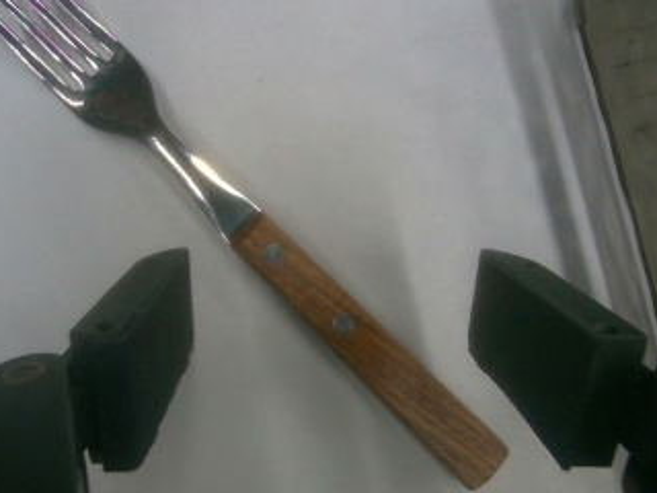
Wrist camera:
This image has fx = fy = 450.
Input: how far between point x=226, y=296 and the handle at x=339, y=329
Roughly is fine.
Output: 4 centimetres
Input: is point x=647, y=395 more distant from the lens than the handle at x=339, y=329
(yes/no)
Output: No
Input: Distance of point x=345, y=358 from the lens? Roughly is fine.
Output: 12 centimetres
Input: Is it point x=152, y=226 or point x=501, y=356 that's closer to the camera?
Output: Point x=501, y=356
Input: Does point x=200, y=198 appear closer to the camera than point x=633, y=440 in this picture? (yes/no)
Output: No
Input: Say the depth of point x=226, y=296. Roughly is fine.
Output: 13 centimetres
